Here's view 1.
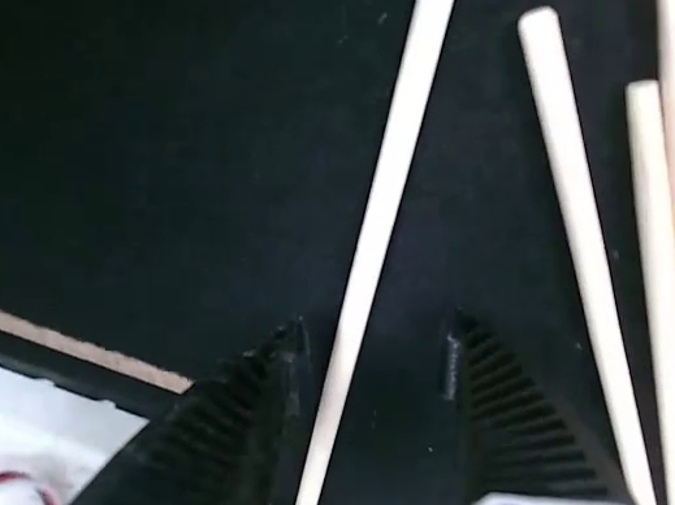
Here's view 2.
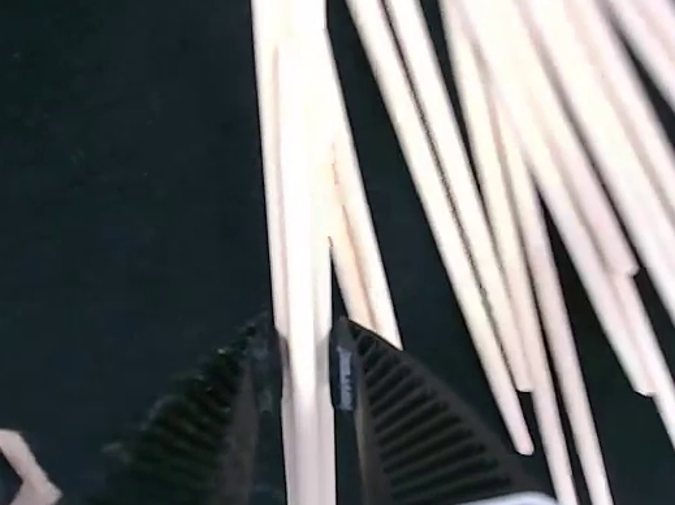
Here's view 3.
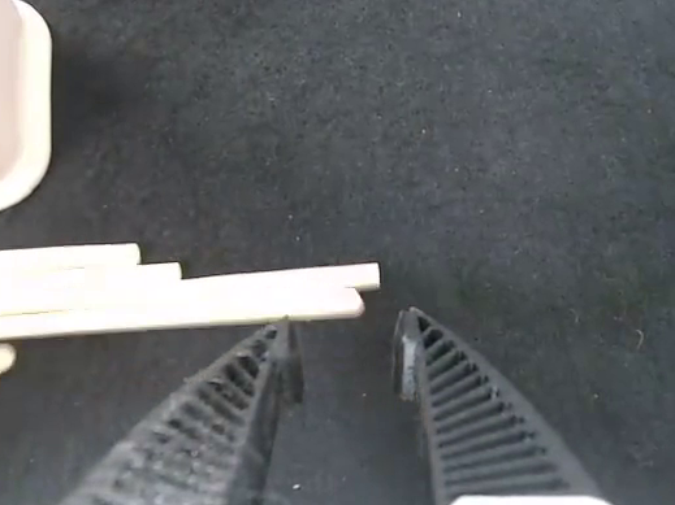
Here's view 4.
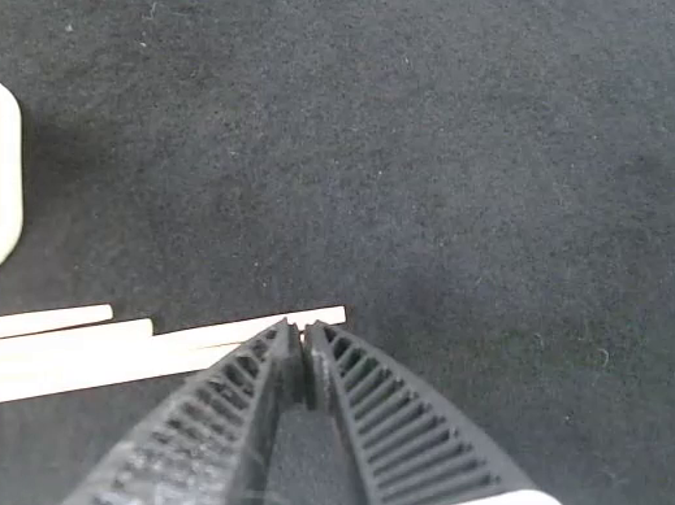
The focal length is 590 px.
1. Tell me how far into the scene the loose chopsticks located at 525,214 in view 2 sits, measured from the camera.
15.3 cm.
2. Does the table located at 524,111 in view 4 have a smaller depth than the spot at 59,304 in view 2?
No.
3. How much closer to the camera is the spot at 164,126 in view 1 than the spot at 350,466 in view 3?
4.0 cm.
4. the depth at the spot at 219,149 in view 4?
19.2 cm.
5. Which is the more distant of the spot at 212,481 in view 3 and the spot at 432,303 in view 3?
The spot at 432,303 in view 3.
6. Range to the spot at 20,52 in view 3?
17.9 cm.
